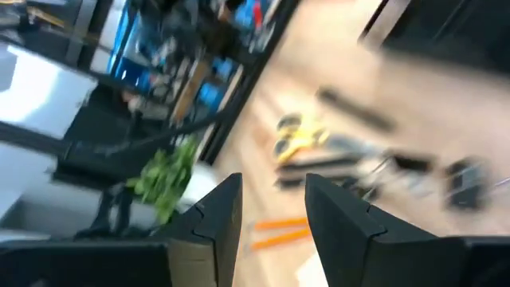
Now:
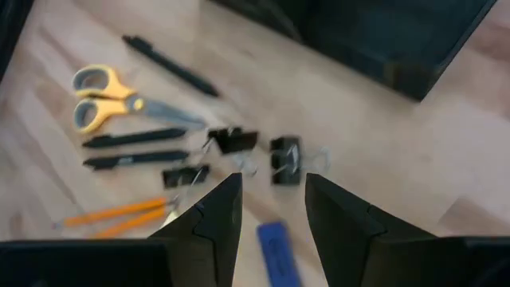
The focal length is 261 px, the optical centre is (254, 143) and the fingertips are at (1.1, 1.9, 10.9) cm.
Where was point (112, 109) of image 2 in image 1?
[301, 144]
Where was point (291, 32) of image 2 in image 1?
[478, 62]
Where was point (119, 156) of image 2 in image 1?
[301, 179]
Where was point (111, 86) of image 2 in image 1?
[302, 127]
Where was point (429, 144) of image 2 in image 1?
out of view
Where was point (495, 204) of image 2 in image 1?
out of view
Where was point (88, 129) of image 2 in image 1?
[280, 159]
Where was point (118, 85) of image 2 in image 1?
[307, 126]
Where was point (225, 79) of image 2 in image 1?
[404, 117]
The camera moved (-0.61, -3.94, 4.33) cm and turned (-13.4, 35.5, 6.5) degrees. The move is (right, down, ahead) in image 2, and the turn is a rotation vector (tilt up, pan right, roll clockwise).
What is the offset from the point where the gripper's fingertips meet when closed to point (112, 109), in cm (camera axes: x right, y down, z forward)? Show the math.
Match in image 1: (301, 144)
Lens distortion: small
Without the rotation = (301, 144) rotated by (13.4, -35.5, -6.5) degrees = (125, 81)
Disparity in y = 81 - 109 = -28 px
Pixels from centre = 81 - 143 = -62 px
Depth = (focal length * move down - pixels from centre * move ahead) / disparity = (261 * (-3.94) - (-62) * 4.33) / (-28) = (-1028.34 - (-268.46)) / (-28) = -759.88 / (-28) = 27.1 cm
Right of the camera = (x - centre x) * depth / focal length = (112 - 254) * 27.1 / 261 = -14.7 cm
Down from the camera = (y - centre y) * depth / focal length = (109 - 143) * 27.1 / 261 = -3.5 cm
From the fingertips = (right, down, depth) - fingertips = (-14.7, -3.5, 27.1) - (1.1, 1.9, 10.9) = (-15.8, -5.4, 16.2) cm
Between the fingers? no
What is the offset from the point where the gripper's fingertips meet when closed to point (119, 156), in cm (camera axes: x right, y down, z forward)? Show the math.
Match in image 1: (301, 179)
Lens distortion: small
Without the rotation = (301, 179) rotated by (13.4, -35.5, -6.5) degrees = (131, 120)
Disparity in y = 120 - 156 = -36 px
Pixels from centre = 120 - 143 = -23 px
Depth = (focal length * move down - pixels from centre * move ahead) / disparity = (261 * (-3.94) - (-23) * 4.33) / (-36) = (-1028.34 - (-99.59)) / (-36) = -928.75 / (-36) = 25.8 cm
Right of the camera ≈ -13.5 cm
Down from the camera ≈ 1.3 cm
From the fingertips = (right, down, depth) - fingertips = (-13.5, 1.3, 25.8) - (1.1, 1.9, 10.9) = (-14.6, -0.6, 14.9) cm
Between the fingers? no
